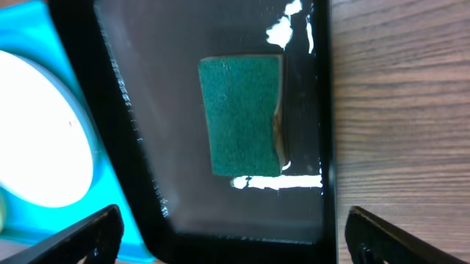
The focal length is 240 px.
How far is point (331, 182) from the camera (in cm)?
19.3
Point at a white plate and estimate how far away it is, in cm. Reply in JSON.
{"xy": [37, 132], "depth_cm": 26.9}
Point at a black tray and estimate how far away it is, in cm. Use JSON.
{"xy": [170, 110], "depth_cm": 21.6}
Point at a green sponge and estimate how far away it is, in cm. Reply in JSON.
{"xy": [242, 118], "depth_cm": 17.2}
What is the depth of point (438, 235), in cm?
19.8
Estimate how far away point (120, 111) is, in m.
0.219
